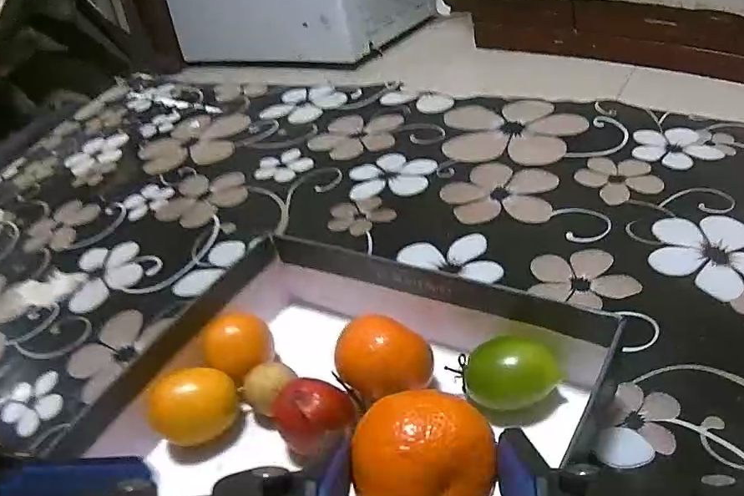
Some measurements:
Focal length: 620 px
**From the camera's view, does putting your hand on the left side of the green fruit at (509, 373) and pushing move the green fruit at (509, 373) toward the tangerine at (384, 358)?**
No.

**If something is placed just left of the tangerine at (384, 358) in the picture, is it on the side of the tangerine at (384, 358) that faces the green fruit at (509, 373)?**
No.

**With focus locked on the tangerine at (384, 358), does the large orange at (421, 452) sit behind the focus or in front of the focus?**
In front of the focus.

